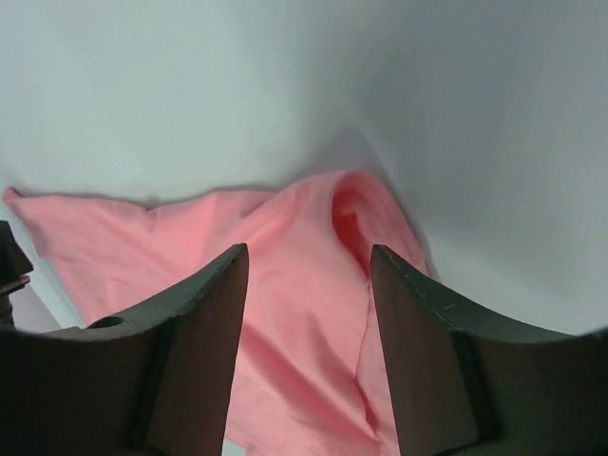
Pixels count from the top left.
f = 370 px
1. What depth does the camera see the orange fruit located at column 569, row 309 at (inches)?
not in this picture
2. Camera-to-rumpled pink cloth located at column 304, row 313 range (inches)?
9.7
